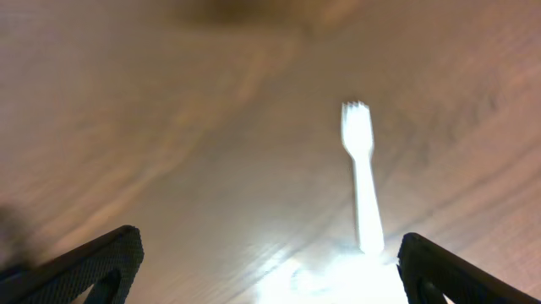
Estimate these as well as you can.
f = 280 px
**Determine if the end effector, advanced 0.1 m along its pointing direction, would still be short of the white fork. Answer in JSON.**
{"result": true}

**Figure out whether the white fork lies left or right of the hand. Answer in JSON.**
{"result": "right"}

